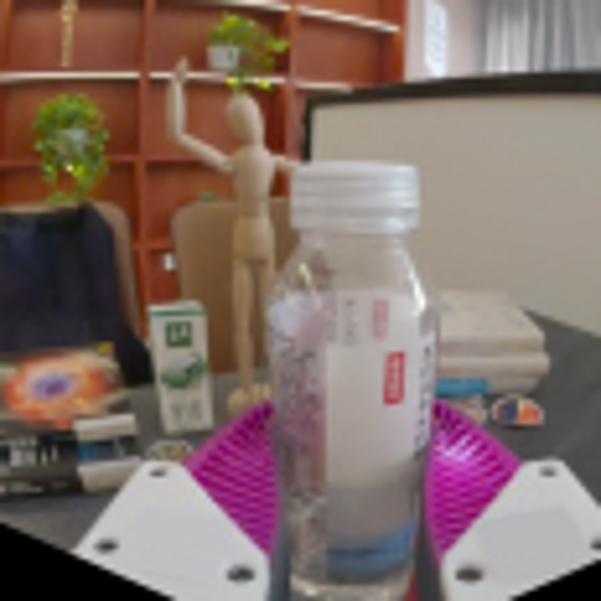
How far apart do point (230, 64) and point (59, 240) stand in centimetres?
161.9

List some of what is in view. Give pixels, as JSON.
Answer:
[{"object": "clear plastic water bottle", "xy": [354, 380]}]

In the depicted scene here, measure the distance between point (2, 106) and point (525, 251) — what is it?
8.079ft

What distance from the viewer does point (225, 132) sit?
2389 mm

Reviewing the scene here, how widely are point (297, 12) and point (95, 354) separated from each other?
94.23 inches

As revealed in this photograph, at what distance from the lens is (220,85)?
228.1 cm

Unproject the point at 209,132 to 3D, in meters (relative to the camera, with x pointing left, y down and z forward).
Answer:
(0.519, -0.910, 2.352)

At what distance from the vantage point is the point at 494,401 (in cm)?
48.0

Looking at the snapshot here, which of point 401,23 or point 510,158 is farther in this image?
point 401,23

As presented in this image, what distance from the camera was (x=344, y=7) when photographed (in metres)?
2.417

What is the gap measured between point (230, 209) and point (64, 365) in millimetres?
662

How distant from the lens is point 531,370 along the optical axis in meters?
0.474

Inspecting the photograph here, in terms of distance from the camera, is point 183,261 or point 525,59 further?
point 525,59

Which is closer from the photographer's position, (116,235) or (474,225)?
(474,225)

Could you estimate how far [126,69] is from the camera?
6.460ft

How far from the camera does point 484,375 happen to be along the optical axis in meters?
0.488

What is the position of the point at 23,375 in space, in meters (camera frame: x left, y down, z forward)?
(0.298, 0.095, 0.415)

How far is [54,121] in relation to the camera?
5.998 feet
